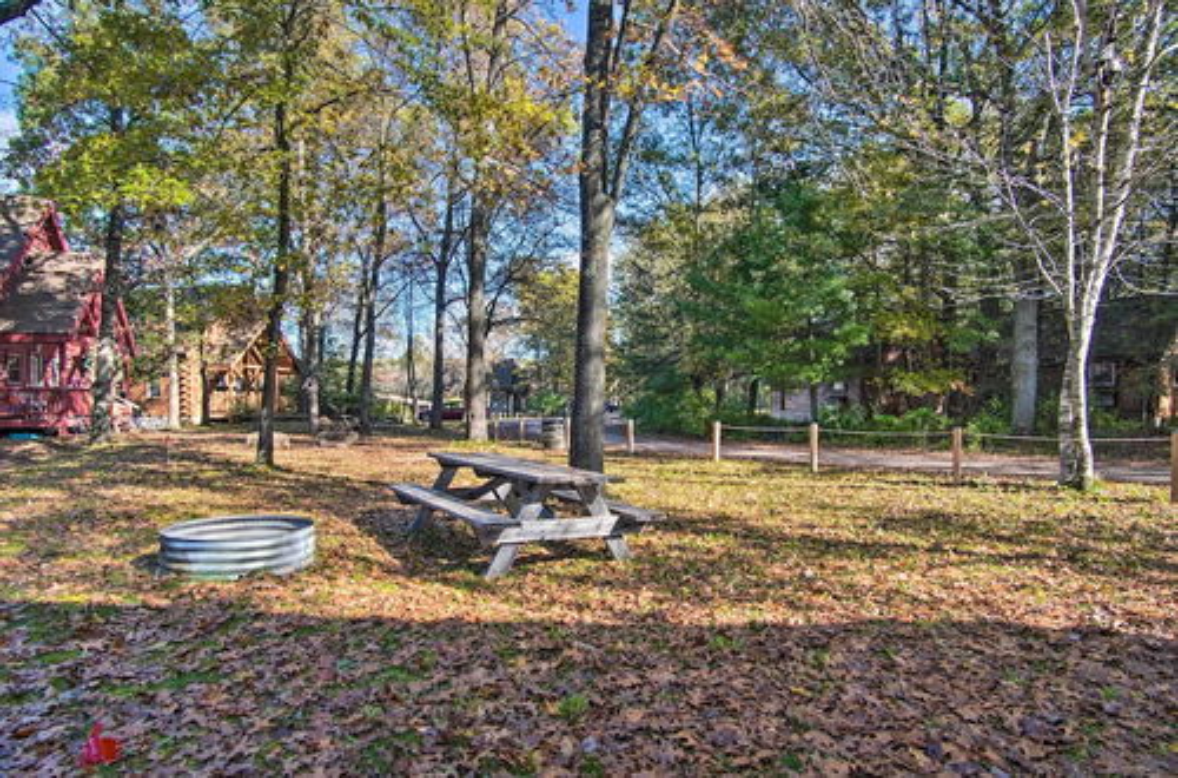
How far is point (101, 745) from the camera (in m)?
2.86
